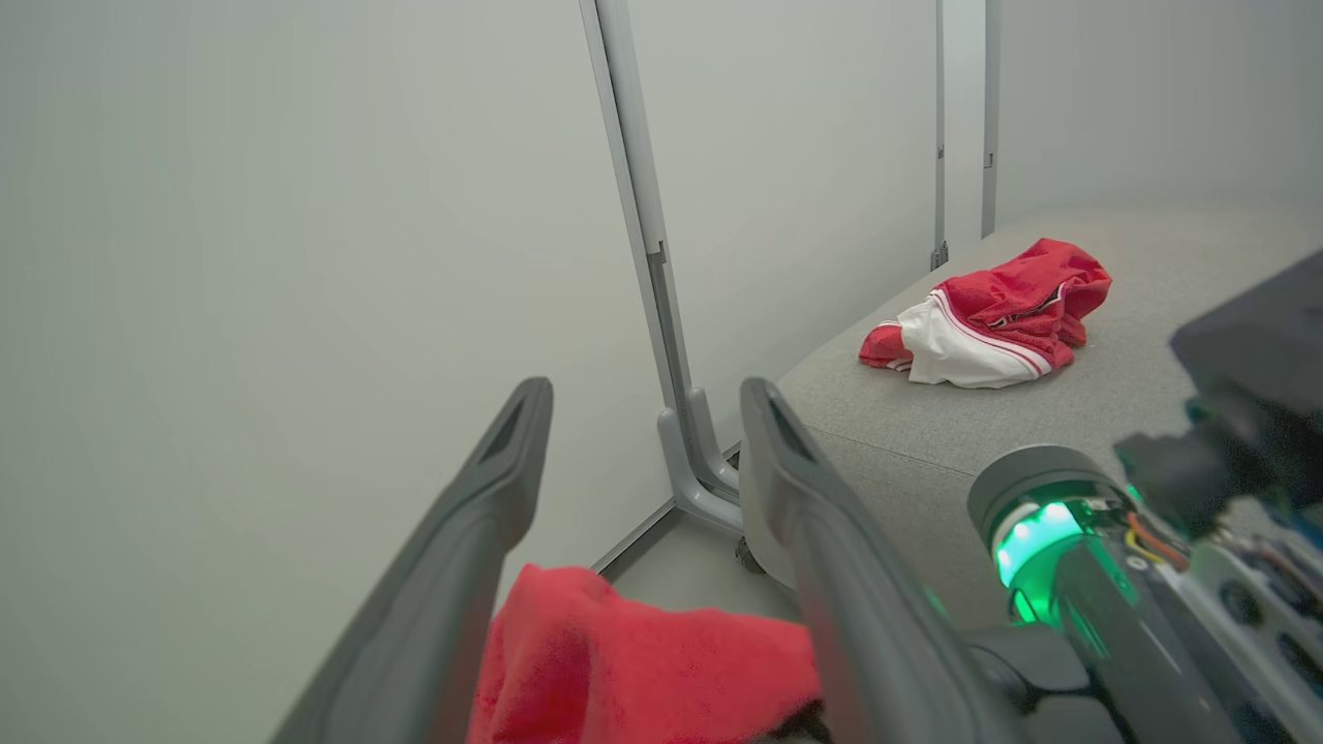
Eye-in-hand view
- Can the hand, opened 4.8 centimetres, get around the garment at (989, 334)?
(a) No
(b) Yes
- (a)
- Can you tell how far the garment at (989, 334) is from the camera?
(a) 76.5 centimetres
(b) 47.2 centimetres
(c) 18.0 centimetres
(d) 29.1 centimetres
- (b)
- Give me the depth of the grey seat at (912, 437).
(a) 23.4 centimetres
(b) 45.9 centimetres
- (b)
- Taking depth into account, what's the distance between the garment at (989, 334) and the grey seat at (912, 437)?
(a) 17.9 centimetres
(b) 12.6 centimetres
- (b)
